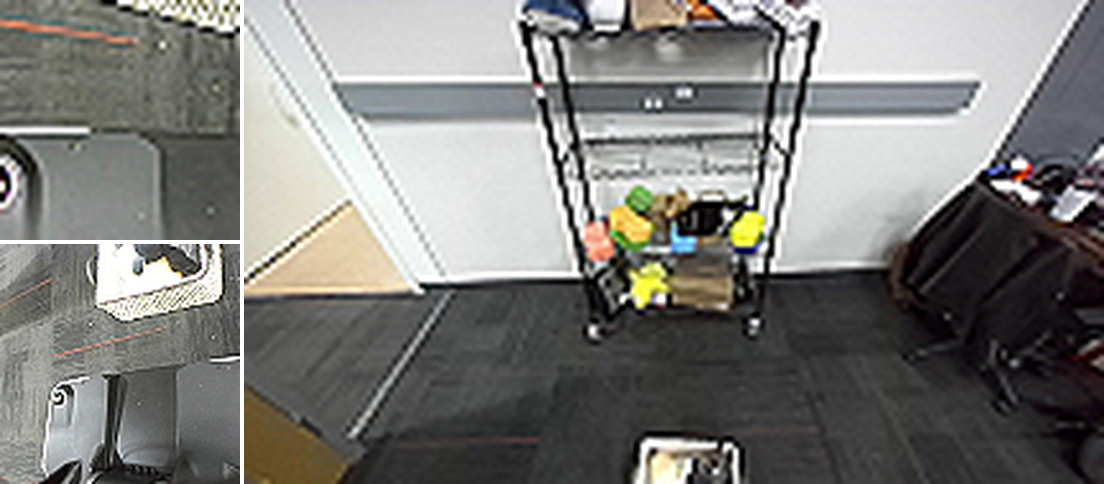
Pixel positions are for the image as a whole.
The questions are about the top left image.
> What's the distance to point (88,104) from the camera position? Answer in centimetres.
80cm.
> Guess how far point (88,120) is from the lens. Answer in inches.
31in.
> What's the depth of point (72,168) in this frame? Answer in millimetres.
490mm.
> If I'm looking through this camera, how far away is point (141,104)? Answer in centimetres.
83cm.
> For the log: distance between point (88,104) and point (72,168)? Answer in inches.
12in.
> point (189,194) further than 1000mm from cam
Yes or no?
No.
